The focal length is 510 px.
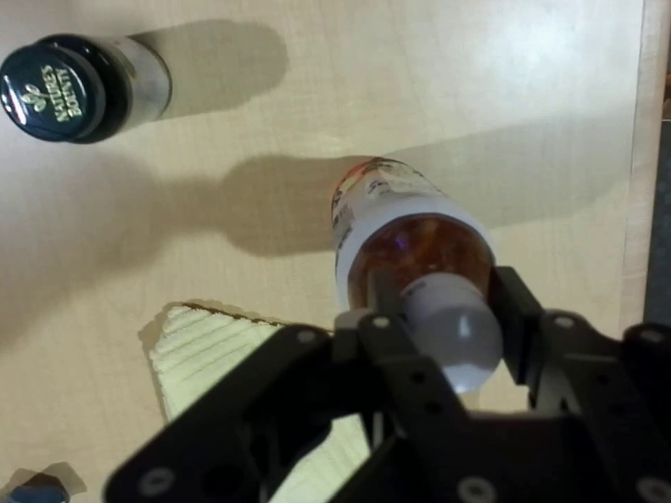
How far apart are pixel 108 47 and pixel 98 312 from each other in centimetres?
20.3

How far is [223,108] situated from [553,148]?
22.2cm

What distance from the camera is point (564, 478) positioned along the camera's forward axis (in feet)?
0.265

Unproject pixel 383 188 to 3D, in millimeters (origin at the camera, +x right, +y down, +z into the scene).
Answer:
(23, -30, 239)

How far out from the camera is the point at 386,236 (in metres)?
0.194

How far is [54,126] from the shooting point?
0.226 metres

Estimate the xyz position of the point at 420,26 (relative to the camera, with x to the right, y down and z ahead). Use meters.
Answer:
(0.053, -0.139, 0.315)

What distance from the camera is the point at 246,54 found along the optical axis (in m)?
0.319

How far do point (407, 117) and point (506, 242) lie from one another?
117mm

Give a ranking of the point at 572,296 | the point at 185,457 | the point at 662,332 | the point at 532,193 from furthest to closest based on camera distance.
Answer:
the point at 572,296, the point at 532,193, the point at 662,332, the point at 185,457

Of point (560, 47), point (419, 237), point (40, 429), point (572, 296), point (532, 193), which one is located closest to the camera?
point (419, 237)

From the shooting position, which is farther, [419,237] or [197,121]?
[197,121]

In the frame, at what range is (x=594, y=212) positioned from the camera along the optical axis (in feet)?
1.188

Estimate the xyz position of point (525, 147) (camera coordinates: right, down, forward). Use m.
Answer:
(0.130, -0.071, 0.344)

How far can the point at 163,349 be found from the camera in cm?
34.6

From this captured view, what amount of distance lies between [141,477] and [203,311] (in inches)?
11.64

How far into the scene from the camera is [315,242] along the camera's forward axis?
14.35 inches

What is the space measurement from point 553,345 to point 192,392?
0.919 feet

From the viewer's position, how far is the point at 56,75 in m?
0.218

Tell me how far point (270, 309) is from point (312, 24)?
0.649 ft

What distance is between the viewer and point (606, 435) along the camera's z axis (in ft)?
0.264

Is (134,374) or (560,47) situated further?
(134,374)
